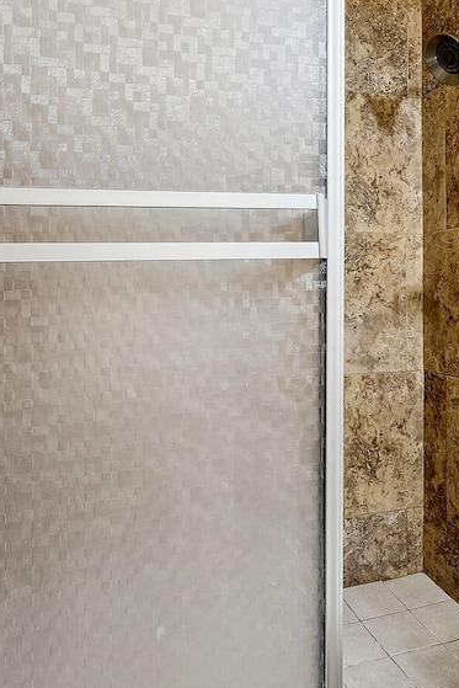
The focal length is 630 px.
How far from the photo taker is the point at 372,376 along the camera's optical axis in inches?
84.2

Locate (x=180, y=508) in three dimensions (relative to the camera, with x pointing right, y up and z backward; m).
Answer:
(-0.08, -0.26, -1.03)

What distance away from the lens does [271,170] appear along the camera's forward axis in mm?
1020

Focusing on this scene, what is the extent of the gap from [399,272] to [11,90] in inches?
60.8

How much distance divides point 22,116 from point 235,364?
496 mm

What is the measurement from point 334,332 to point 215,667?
577 mm

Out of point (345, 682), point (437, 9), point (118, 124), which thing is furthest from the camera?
point (437, 9)

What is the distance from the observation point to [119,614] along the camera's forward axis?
1.02 metres

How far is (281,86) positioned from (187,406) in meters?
0.55

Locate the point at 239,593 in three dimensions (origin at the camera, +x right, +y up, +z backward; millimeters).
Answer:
(18, -406, -1073)

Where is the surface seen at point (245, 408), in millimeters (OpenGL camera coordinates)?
(28, -103, -1051)

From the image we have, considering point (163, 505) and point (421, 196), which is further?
point (421, 196)

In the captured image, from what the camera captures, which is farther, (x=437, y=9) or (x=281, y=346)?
(x=437, y=9)

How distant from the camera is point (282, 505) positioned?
42.7 inches

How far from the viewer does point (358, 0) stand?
1.99m

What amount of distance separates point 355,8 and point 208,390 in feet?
5.24

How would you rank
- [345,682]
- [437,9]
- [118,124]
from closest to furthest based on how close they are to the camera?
[118,124], [345,682], [437,9]

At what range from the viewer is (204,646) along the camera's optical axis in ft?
3.49

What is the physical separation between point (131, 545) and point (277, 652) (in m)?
0.32

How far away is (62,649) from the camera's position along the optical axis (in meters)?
1.00

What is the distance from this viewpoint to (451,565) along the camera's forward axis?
6.84 ft

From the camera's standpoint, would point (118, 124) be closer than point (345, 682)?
Yes

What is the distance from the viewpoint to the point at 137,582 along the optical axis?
40.2 inches
